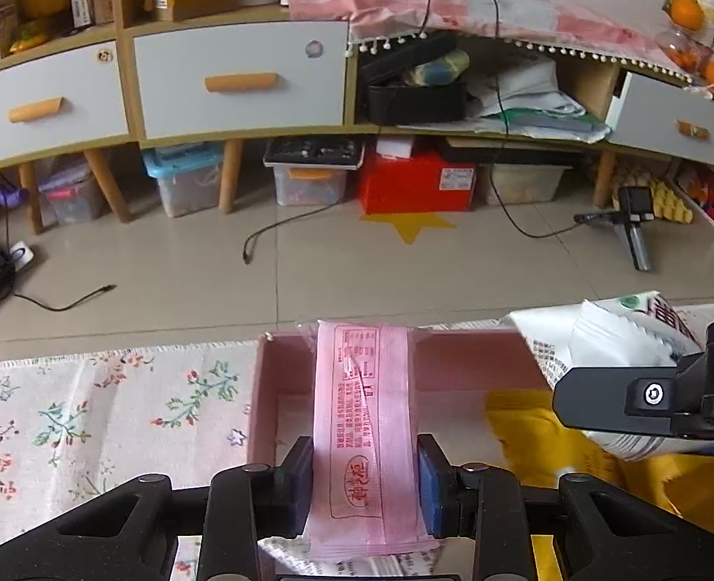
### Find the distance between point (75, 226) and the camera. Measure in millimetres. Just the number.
883

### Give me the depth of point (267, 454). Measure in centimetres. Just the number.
18

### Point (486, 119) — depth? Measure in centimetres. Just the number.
82

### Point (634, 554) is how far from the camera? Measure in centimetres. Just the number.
6

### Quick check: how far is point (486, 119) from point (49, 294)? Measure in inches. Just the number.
34

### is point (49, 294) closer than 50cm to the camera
No.

